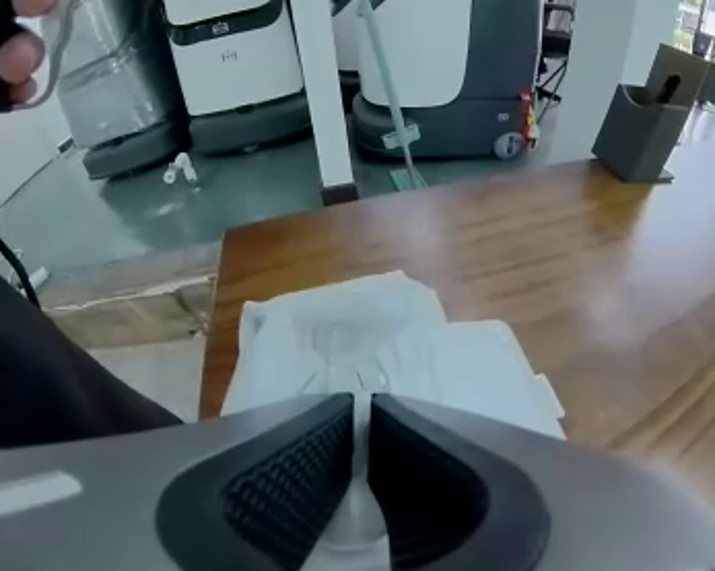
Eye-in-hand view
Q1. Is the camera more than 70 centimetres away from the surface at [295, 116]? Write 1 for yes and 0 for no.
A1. 1

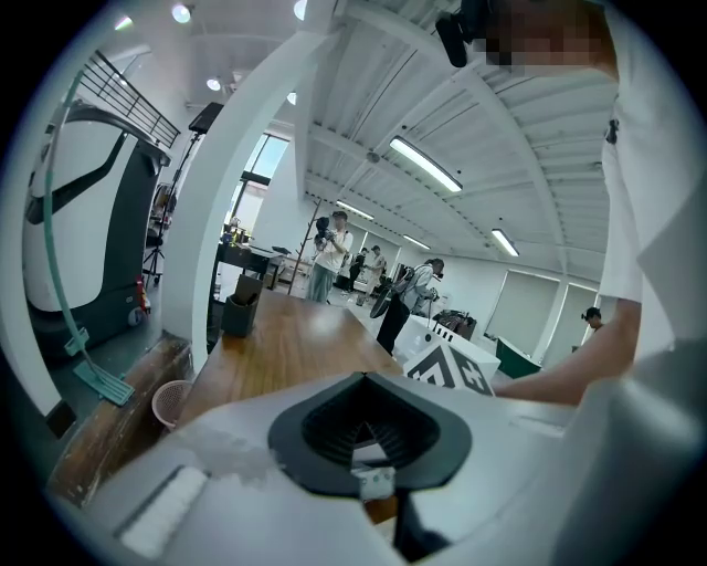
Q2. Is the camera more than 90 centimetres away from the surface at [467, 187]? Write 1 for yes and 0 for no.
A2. 1

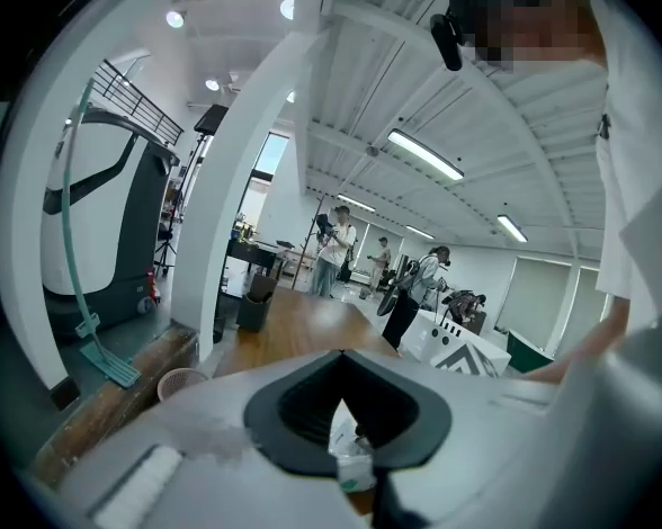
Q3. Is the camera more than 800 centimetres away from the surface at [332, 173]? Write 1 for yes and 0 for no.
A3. 0

